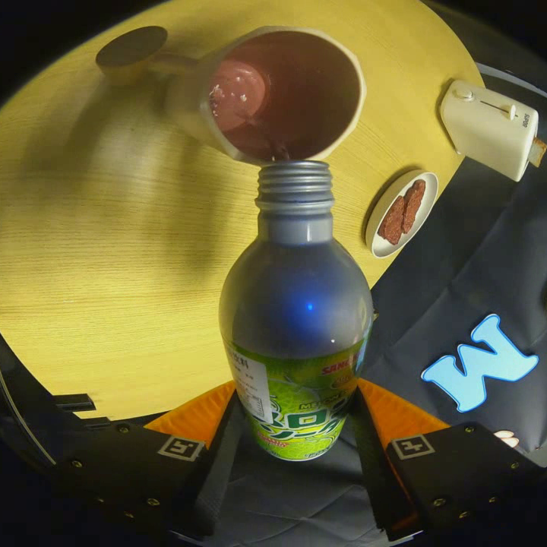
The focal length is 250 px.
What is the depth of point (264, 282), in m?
0.08
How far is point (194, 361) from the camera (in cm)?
42.3
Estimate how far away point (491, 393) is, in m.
0.52
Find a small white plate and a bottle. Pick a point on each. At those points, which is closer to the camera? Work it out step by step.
Small white plate: at (380, 245), depth ≈ 47.8 cm
Bottle: at (295, 298), depth ≈ 7.9 cm
Comparison: 7.9 < 47.8
Answer: bottle
